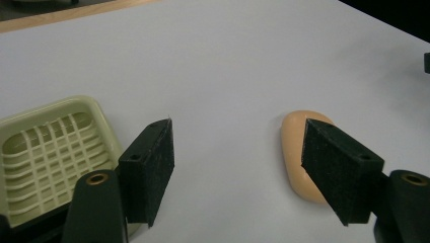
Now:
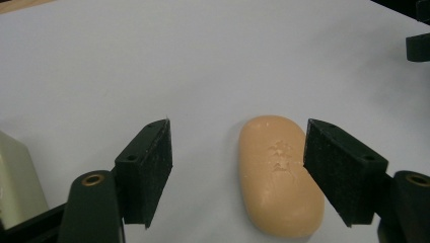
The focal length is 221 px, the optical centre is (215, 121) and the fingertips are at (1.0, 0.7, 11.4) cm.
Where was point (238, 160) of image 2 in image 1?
[282, 143]
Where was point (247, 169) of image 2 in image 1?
[291, 148]
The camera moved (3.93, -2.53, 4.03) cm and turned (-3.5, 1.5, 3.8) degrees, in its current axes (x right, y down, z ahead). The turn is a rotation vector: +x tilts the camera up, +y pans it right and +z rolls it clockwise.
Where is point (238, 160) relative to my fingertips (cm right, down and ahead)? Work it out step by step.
Match in image 1: (282, 143)
Lens distortion: small
Without the rotation = (282, 143) rotated by (3.5, -1.5, -3.8) degrees = (276, 125)
Parallax in x = 276 - 238 = 38 px
Pixels from centre = 276 - 215 = 61 px
Depth = (focal length * move right - pixels from centre * move ahead) / parallax = (221 * 3.93 - 61 * 4.03) / 38 = (868.53 - 245.83) / 38 = 622.7 / 38 = 16.4 cm
Right of the camera = (x - centre x) * depth / focal length = (238 - 215) * 16.4 / 221 = 1.7 cm
Down from the camera = (y - centre y) * depth / focal length = (160 - 121) * 16.4 / 221 = 2.9 cm
From the fingertips = (right, down, depth) - fingertips = (1.7, 2.9, 16.4) - (1.0, 0.7, 11.4) = (0.7, 2.2, 5.0) cm
Is that point where the fingertips would close? no
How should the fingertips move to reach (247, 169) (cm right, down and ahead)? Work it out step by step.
Match in image 1: (291, 148)
Lens distortion: small
Without the rotation = (291, 148) rotated by (3.5, -1.5, -3.8) degrees = (285, 129)
Parallax in y = 129 - 169 = -40 px
Pixels from centre = 129 - 121 = 8 px
Depth = (focal length * move down - pixels from centre * move ahead) / parallax = (221 * (-2.53) - 8 * 4.03) / (-40) = (-559.13 - 32.24) / (-40) = -591.37 / (-40) = 14.8 cm
Right of the camera = (x - centre x) * depth / focal length = (247 - 215) * 14.8 / 221 = 2.1 cm
Down from the camera = (y - centre y) * depth / focal length = (169 - 121) * 14.8 / 221 = 3.2 cm
From the fingertips = (right, down, depth) - fingertips = (2.1, 3.2, 14.8) - (1.0, 0.7, 11.4) = (1.1, 2.5, 3.4) cm
Is that point where the fingertips would close? no
